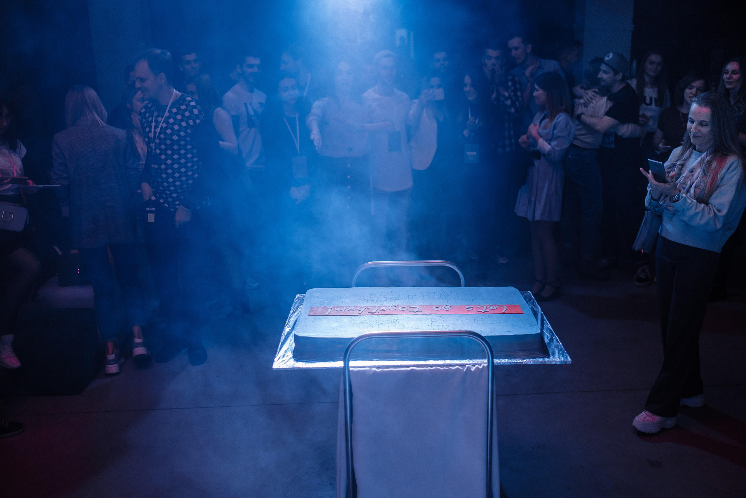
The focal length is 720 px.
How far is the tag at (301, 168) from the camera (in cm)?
535.0
